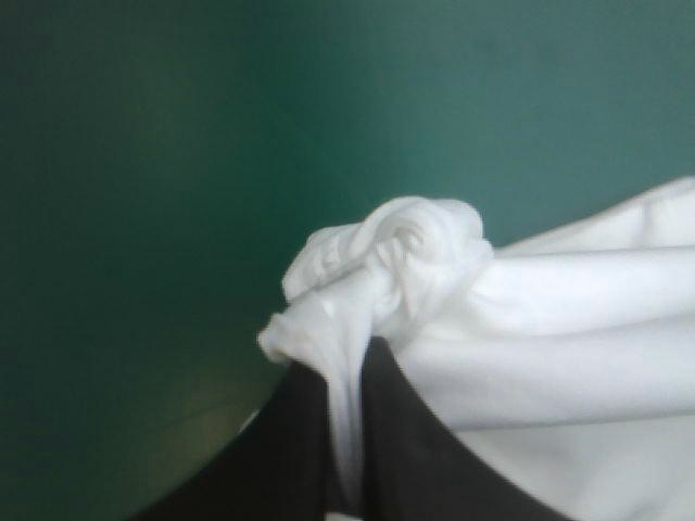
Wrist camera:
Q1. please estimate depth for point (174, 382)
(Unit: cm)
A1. 22.8 centimetres

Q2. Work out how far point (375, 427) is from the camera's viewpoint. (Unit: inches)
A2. 3.2 inches

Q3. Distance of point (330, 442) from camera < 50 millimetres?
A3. no

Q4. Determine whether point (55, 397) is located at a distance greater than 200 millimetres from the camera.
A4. yes

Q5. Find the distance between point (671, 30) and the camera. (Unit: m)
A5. 0.206 metres

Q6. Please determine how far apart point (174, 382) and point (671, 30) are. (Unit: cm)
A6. 24.2 centimetres

